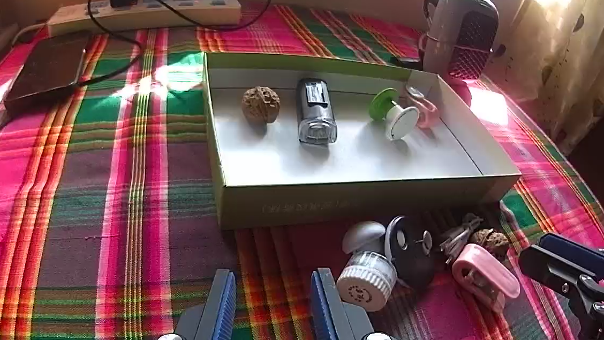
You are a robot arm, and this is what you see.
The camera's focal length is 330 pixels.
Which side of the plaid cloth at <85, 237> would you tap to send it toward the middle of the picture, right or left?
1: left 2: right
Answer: 1
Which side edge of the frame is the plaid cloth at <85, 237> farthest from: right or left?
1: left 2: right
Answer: 2
